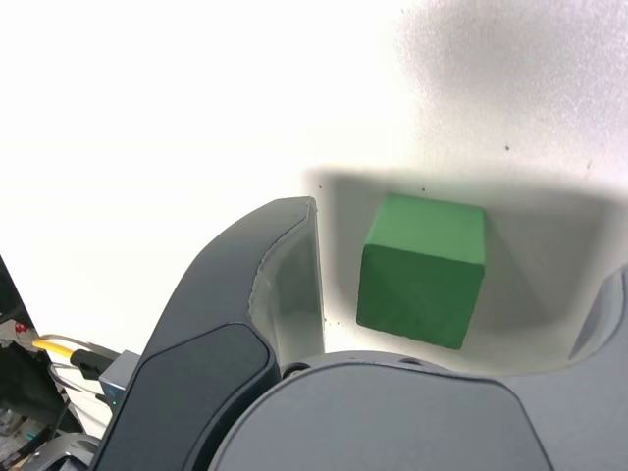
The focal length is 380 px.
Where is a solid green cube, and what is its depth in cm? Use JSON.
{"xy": [424, 259], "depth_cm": 12.3}
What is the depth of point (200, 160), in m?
0.19
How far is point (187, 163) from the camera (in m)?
0.19
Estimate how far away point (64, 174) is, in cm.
22.6
